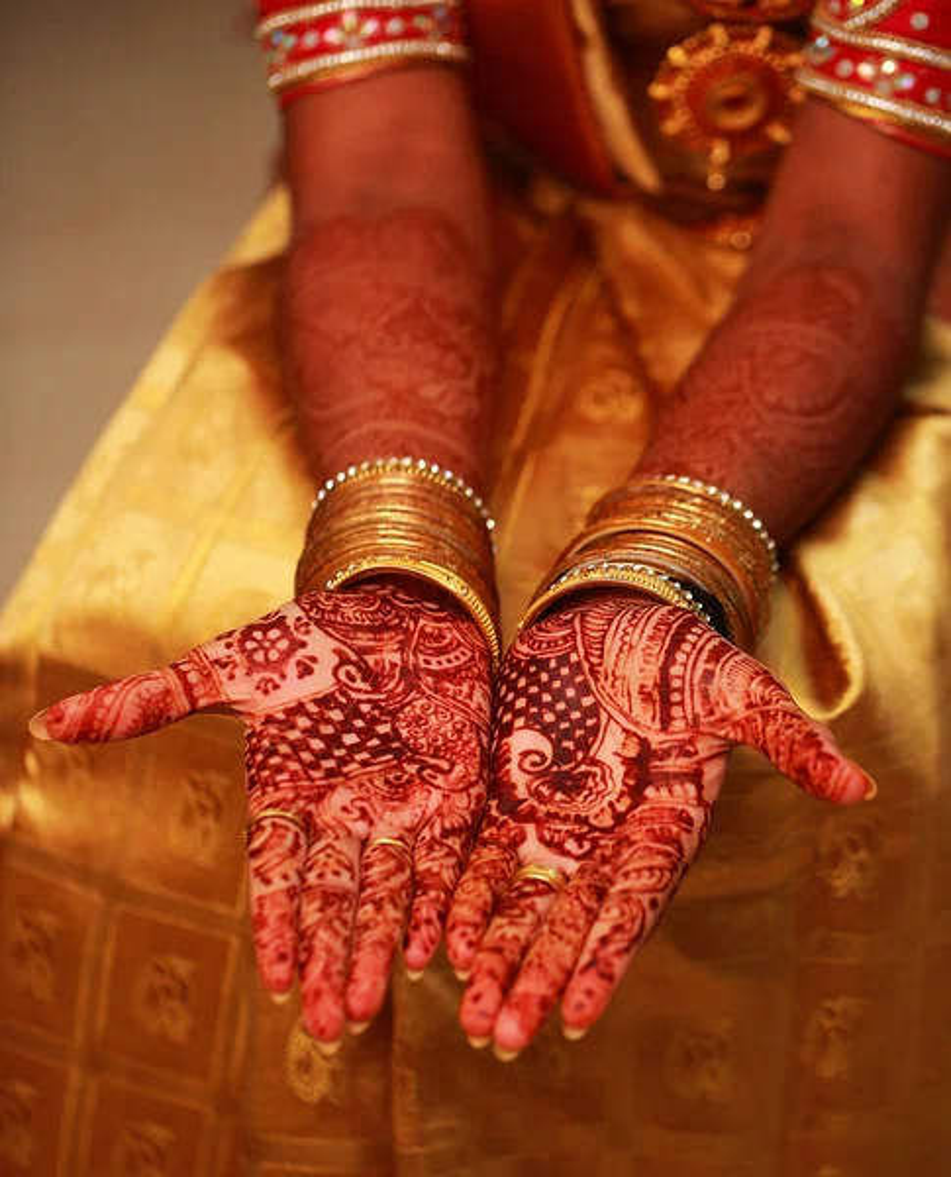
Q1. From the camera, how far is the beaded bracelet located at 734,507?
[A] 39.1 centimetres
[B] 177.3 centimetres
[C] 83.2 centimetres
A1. [C] 83.2 centimetres

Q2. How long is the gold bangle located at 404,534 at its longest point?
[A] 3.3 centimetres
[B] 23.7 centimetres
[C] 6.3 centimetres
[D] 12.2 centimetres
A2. [C] 6.3 centimetres

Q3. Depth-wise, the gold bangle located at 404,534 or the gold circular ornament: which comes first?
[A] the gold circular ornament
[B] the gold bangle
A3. [B] the gold bangle

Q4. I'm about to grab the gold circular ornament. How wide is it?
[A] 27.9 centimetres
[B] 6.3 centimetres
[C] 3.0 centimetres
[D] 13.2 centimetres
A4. [B] 6.3 centimetres

